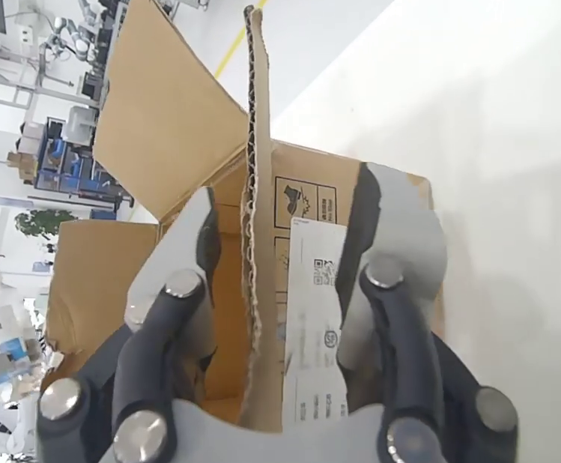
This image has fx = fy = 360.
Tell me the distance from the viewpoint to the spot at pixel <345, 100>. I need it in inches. 15.7
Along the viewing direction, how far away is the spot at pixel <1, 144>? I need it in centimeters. 542.9
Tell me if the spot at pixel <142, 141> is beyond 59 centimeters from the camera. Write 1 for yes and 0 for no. 0
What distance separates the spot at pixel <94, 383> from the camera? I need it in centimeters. 7.7
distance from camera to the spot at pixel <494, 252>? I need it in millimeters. 245
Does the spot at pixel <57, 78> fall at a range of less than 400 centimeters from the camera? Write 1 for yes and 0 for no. 0
